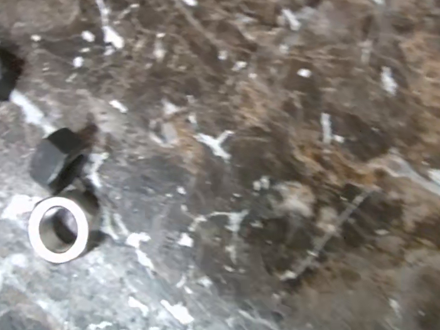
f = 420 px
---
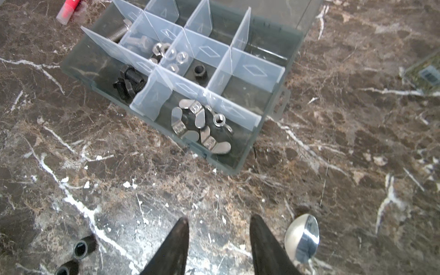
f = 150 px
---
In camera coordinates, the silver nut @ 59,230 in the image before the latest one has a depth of 163 mm.
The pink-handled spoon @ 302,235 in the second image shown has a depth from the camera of 174 mm.
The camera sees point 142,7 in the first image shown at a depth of 163 mm.
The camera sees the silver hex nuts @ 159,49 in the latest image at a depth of 269 mm.
